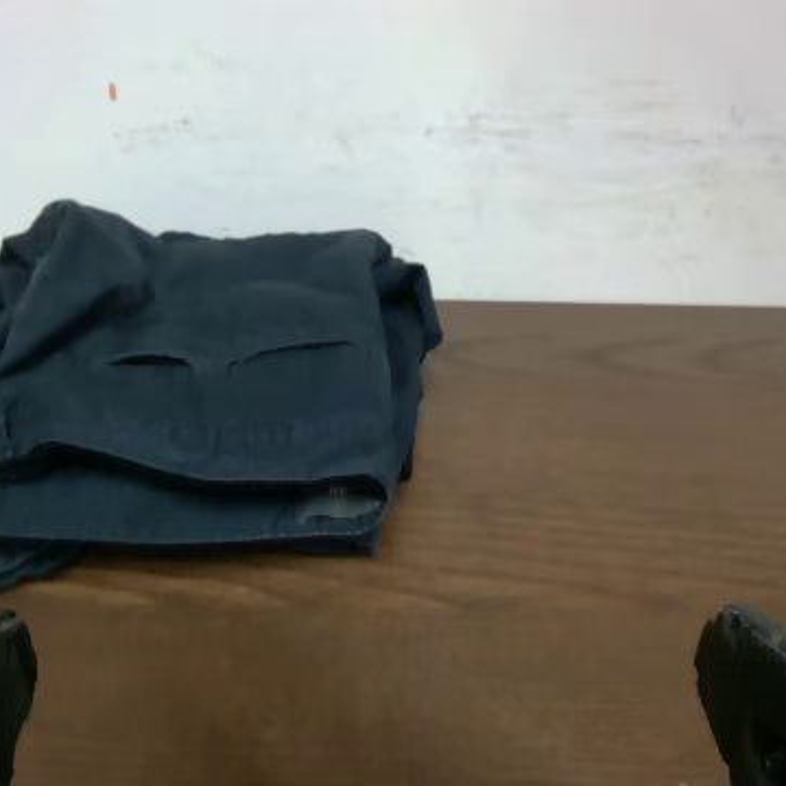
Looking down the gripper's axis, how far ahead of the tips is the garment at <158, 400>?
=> approx. 20.4 centimeters
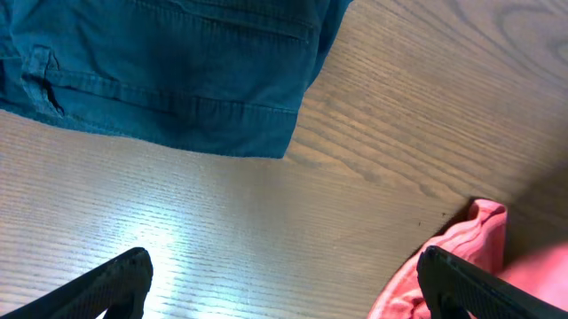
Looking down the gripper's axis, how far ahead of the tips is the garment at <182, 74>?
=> approx. 12.3 centimeters
